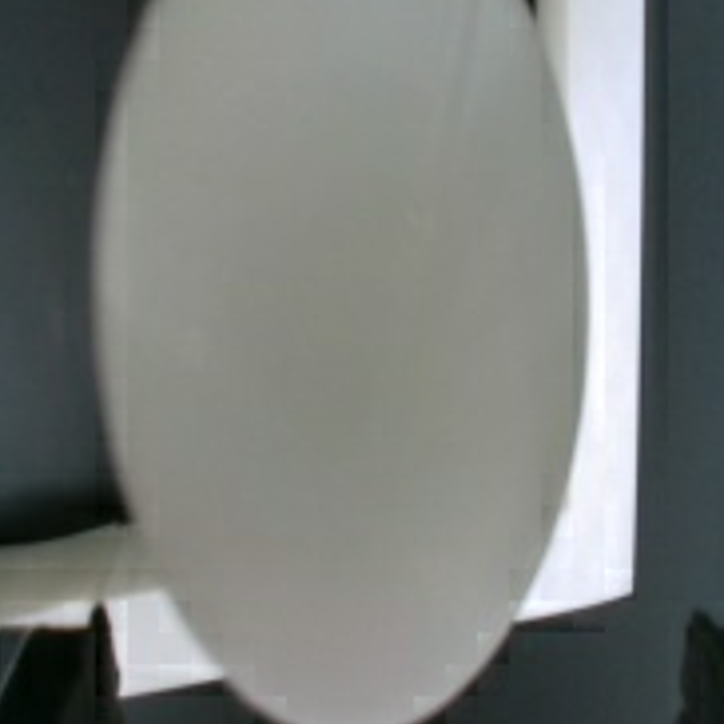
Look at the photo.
- the surface at column 21, row 407 depth: 215 millimetres
- depth of the surface at column 133, row 674: 199 millimetres
- the surface at column 45, row 29 depth value: 192 millimetres
- the surface at column 33, row 507 depth from viewpoint: 221 millimetres
